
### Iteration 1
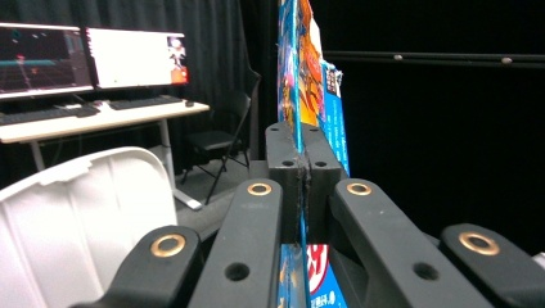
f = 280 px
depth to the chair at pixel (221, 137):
221.6 cm.
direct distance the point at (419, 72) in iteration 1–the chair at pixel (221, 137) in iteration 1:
154.4 cm.
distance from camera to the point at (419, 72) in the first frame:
99.4 cm.

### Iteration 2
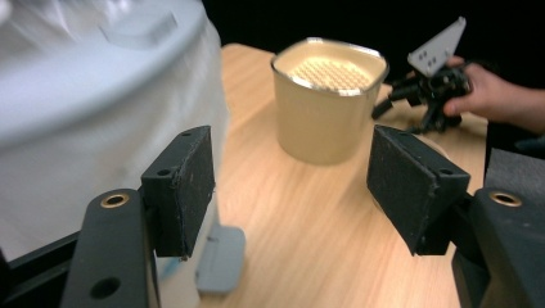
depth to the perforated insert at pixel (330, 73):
40.6 cm.
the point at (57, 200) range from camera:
9.6 cm.
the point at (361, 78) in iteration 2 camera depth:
39.7 cm.

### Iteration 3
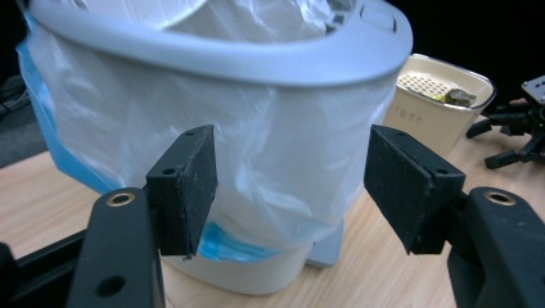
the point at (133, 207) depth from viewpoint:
7.0 cm.
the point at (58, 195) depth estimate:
34.5 cm.
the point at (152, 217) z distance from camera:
7.1 cm.
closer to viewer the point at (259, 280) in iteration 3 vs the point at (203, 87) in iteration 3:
The point at (203, 87) in iteration 3.
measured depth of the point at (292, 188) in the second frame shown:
38.3 cm.
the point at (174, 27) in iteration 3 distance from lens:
21.0 cm.
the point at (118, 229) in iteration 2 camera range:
6.1 cm.
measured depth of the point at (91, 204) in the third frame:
33.9 cm.
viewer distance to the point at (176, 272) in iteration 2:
20.1 cm.
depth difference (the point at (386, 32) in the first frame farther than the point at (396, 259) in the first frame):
100.9 cm.
